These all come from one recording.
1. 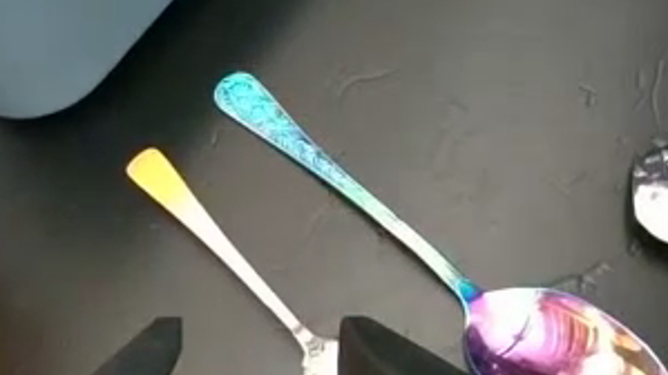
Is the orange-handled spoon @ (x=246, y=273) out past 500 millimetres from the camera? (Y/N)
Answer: N.
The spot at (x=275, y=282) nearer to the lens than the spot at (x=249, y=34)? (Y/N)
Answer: Y.
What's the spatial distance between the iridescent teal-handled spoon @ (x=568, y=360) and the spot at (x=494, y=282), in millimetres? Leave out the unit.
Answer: 46
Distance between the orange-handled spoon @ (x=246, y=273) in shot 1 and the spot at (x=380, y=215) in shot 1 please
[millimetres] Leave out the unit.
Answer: 54
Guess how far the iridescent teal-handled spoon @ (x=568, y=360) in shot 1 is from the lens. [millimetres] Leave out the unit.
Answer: 224
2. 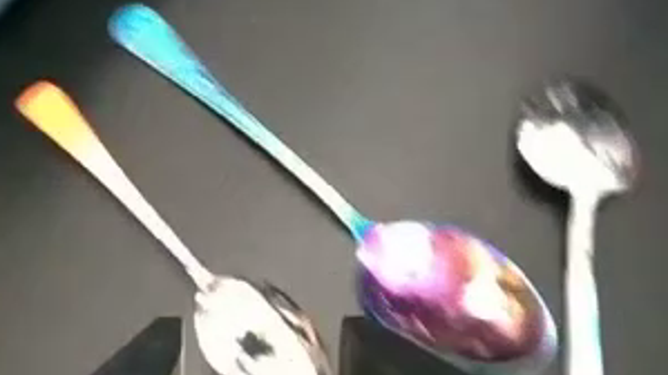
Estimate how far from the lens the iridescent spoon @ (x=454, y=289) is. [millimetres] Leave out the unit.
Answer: 226
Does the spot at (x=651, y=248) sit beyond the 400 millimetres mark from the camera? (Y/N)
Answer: N.
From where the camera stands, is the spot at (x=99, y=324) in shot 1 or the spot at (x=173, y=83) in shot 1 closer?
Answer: spot at (x=99, y=324) in shot 1
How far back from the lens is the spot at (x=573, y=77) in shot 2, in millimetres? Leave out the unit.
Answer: 291
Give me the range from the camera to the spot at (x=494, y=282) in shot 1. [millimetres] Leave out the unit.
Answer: 265
